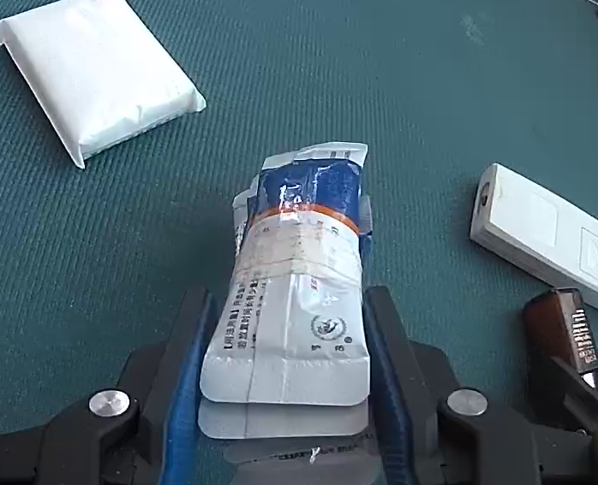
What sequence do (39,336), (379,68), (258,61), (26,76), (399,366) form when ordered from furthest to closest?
(379,68) → (258,61) → (26,76) → (39,336) → (399,366)

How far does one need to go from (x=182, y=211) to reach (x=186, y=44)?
3.19 inches

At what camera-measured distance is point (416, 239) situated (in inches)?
7.88

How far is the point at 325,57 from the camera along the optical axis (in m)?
0.230

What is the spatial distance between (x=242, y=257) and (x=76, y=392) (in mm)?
66

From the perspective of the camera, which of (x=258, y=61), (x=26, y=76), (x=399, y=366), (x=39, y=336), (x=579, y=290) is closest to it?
(x=399, y=366)

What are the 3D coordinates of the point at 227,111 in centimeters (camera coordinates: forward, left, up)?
(19.9, 2.8, 5.1)

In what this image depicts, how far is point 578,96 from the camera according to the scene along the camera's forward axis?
292mm

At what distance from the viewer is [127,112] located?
0.538ft

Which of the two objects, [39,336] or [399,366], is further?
[39,336]

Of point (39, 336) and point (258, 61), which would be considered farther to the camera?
point (258, 61)

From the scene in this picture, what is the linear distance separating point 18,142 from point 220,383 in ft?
0.407

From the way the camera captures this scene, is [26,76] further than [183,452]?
Yes

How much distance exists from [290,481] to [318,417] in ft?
0.063

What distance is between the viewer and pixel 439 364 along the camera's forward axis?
0.096m

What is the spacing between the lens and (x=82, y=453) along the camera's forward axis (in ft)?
0.226

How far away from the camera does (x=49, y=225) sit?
0.156m

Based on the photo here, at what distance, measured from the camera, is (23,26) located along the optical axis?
0.166 metres

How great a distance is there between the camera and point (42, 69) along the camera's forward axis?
16.1cm

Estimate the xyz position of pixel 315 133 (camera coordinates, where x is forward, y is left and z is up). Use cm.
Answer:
(20.8, -0.7, 4.3)

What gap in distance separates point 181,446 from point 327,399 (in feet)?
0.088

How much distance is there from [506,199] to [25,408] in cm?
18.9

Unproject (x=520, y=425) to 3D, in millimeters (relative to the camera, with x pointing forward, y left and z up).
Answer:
(75, -35, -30)
